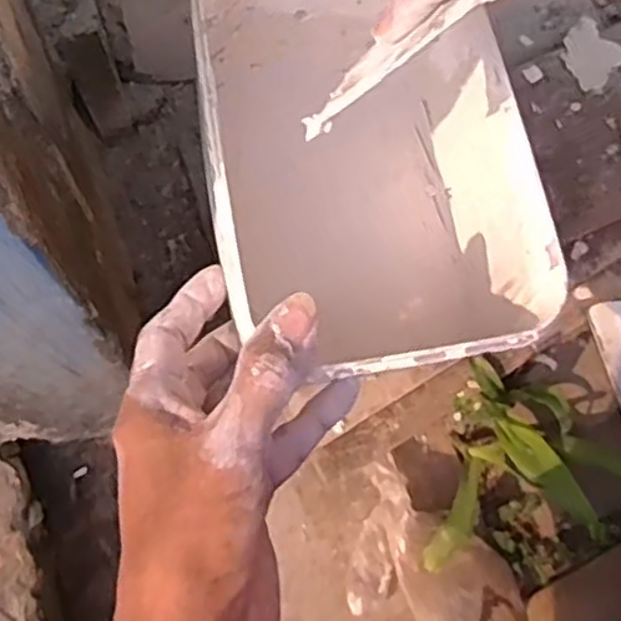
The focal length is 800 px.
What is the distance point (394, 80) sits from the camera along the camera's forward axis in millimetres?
426

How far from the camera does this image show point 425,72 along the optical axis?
1.354 ft

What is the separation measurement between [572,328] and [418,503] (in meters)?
0.186

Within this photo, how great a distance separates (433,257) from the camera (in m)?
0.408

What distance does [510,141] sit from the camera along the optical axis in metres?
0.351

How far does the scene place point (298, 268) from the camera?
0.400m

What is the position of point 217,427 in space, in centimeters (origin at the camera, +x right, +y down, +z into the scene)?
(-3.2, 3.8, 27.7)

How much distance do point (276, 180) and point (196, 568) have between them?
0.668 ft

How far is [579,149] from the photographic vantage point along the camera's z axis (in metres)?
0.635

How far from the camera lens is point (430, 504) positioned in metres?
0.671

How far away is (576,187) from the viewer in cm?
62.9

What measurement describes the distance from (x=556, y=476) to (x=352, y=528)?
165mm

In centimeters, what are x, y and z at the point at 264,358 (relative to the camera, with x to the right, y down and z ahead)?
(-1.6, 1.5, 27.9)

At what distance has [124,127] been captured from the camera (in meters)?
0.639

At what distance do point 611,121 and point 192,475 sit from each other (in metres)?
0.513

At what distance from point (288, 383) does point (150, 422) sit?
0.180 ft

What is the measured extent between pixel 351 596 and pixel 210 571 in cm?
40.7

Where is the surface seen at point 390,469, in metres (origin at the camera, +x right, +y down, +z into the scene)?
(0.062, 0.120, 0.647)
